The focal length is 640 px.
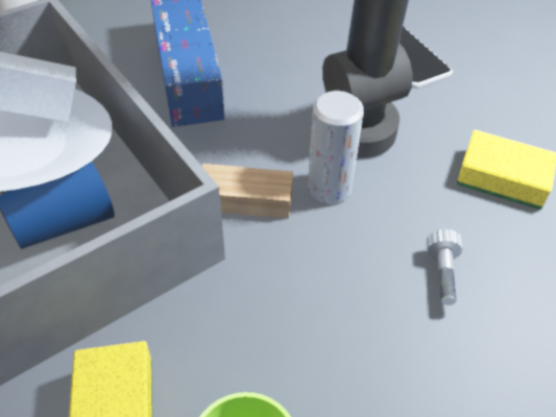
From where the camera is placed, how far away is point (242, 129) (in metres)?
0.829

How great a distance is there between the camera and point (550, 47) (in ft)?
3.132

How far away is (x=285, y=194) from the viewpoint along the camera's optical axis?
0.717 metres

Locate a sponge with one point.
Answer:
[508, 170]

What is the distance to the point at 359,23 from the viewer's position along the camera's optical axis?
0.672 m

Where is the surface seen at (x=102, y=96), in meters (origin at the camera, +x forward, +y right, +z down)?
(0.791, -0.218, -0.140)

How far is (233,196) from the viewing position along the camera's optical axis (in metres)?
0.715

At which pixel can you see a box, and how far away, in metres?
(188, 59), 0.809 metres

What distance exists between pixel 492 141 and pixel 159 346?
457mm

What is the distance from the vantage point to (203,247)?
65.9cm

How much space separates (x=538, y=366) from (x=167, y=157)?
0.428 metres

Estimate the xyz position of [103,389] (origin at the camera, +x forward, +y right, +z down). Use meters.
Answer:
(0.566, -0.151, 0.156)

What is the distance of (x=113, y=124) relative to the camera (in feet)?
2.664

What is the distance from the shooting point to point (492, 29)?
0.982m
